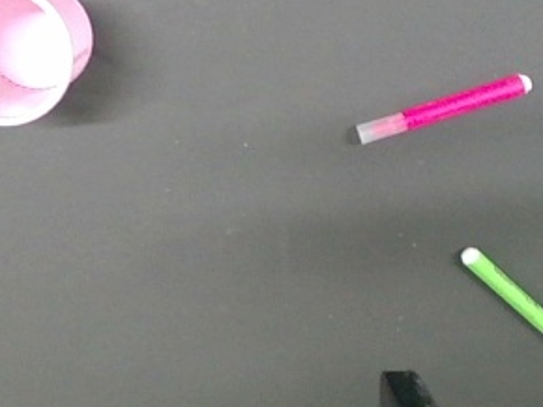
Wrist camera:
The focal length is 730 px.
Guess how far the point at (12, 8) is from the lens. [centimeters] 50.3 cm.
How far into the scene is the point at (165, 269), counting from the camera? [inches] 23.1 in.
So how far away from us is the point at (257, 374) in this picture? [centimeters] 62.6 cm.
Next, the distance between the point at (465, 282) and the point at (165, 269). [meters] 0.244 m.
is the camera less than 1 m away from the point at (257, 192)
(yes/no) Yes.
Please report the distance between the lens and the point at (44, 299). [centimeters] 59.0 cm.
